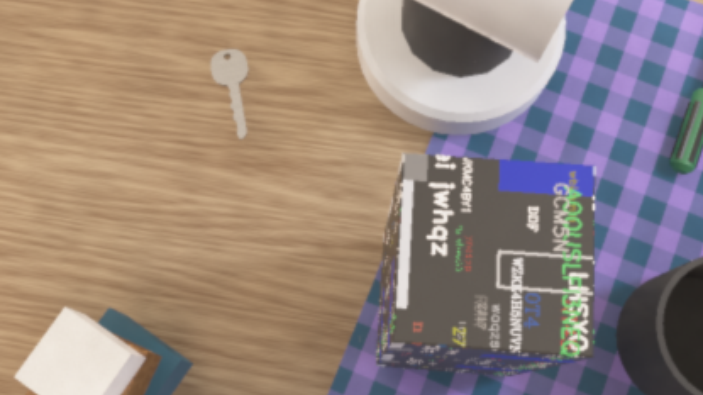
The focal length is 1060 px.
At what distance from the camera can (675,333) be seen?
0.575m

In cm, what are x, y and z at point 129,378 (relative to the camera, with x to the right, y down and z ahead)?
(-10.1, 8.2, 48.3)

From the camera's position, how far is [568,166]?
1.298 ft

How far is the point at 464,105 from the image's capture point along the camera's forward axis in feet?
1.859

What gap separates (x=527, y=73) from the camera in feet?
1.871

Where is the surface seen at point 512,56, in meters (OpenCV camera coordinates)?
(0.087, -0.076, 0.572)

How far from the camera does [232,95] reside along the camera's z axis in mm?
603

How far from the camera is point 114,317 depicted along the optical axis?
1.754ft

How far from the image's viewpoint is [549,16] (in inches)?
16.94

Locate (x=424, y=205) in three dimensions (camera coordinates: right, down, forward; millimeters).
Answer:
(27, 3, 392)

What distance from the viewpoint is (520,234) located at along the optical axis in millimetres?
391

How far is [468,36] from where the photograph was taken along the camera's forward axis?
20.00 inches
